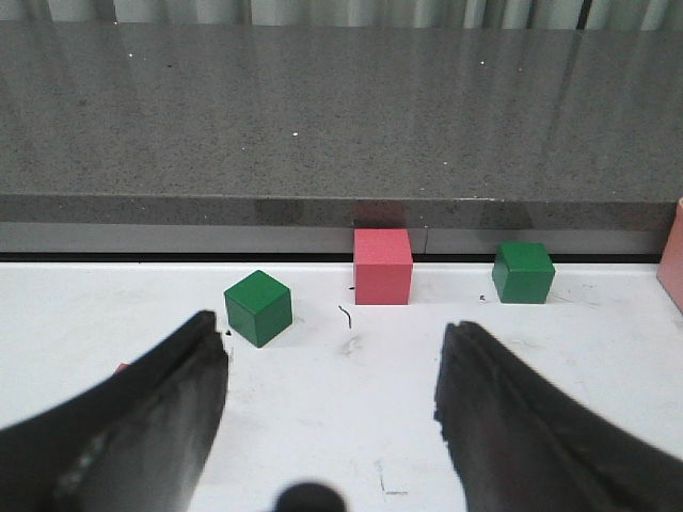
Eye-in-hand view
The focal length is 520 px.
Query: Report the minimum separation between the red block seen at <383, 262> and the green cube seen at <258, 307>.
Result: Approx. 7.0 cm.
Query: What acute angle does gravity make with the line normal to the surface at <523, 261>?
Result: Approx. 1°.
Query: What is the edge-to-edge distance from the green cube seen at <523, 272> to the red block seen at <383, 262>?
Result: Approx. 9.7 cm.
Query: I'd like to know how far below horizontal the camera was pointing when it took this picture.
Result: Approx. 40°.
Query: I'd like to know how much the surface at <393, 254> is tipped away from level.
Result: Approx. 1°.
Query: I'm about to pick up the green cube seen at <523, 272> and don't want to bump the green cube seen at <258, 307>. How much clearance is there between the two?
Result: Approx. 22.4 cm.
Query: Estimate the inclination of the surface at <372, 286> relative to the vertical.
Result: Approx. 2°.
